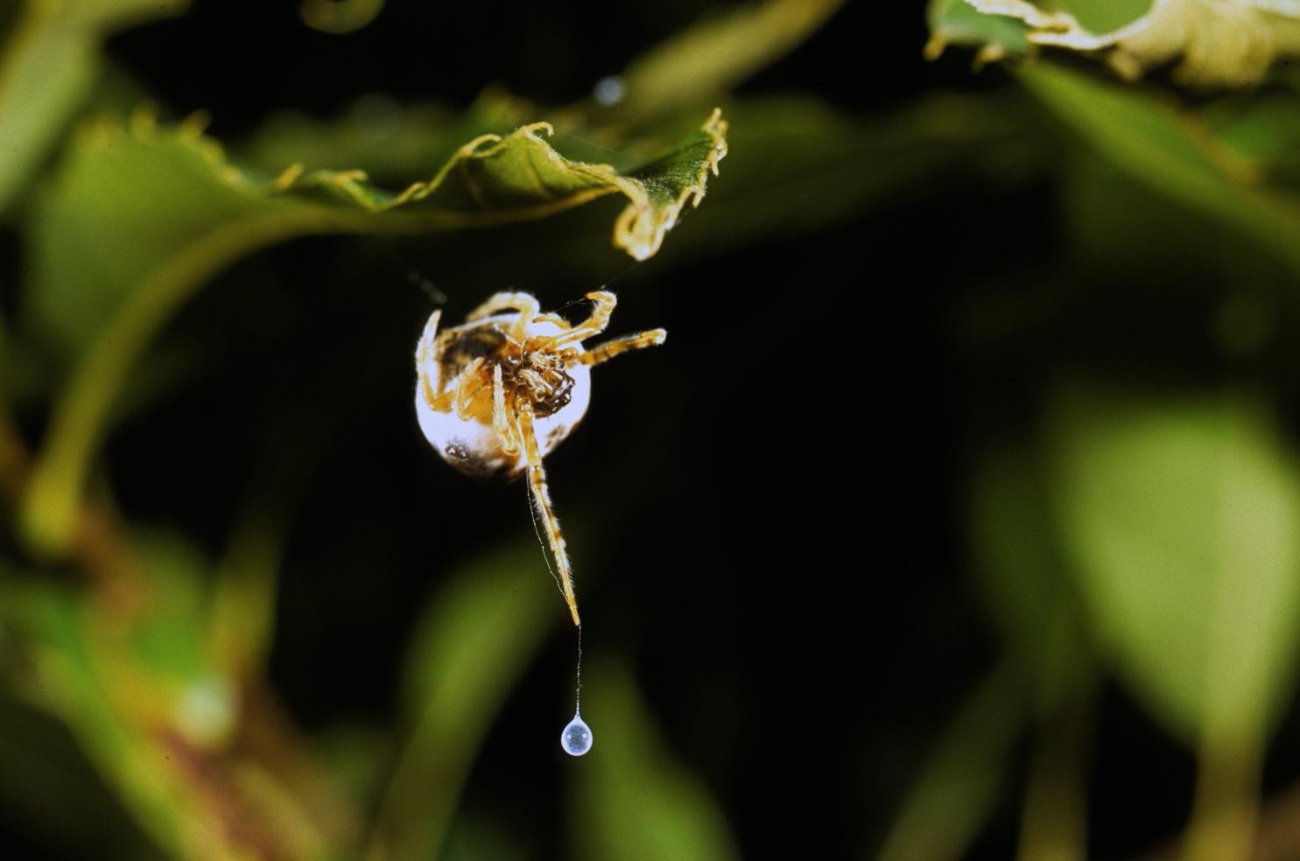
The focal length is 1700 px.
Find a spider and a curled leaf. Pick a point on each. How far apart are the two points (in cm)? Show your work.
Spider: at (514, 394), depth ≈ 10.8 cm
Curled leaf: at (227, 214), depth ≈ 11.8 cm
Gap in the image plane ≈ 2.4 cm
Depth gap = 11.8 − 10.8 = 1.0 cm
Total distance = √(gap in the image plane² + depth gap²) = √(2.4² + 1.0²) = 2.6 cm
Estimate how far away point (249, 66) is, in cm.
15.0
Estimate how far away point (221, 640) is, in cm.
15.5
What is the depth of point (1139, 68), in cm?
9.7
